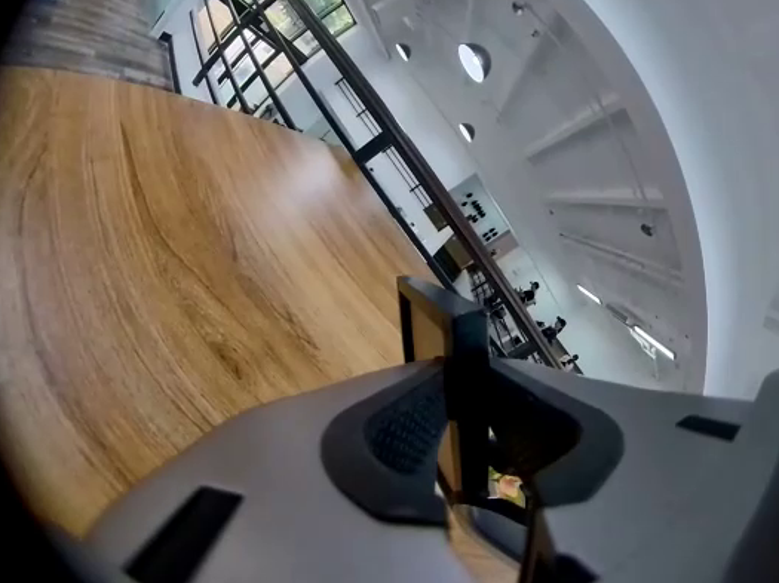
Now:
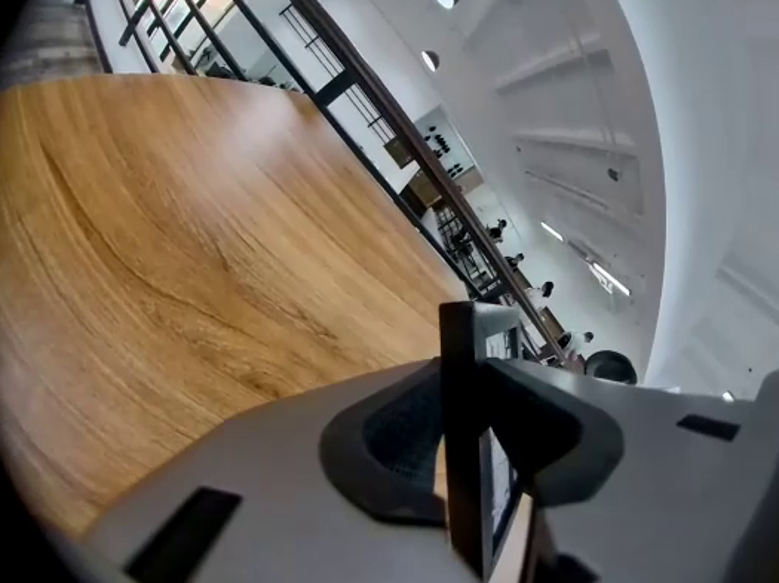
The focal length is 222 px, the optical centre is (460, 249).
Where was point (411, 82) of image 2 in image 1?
[450, 153]
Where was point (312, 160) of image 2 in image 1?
[340, 201]
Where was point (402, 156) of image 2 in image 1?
[440, 220]
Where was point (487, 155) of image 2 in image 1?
[521, 218]
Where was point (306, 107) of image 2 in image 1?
[345, 161]
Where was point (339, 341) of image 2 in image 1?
[319, 353]
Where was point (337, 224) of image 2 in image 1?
[351, 256]
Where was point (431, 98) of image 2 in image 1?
[467, 167]
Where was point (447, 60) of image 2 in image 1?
[482, 131]
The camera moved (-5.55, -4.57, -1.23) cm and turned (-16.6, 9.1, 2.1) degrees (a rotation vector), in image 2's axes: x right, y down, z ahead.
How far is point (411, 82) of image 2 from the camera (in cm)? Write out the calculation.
Same point in image 1: (450, 153)
Lens distortion: too large to triangulate
Depth ≈ 466.2 cm
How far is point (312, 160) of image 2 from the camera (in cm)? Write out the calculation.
Same point in image 1: (340, 201)
Lens distortion: too large to triangulate
Depth ≈ 40.8 cm
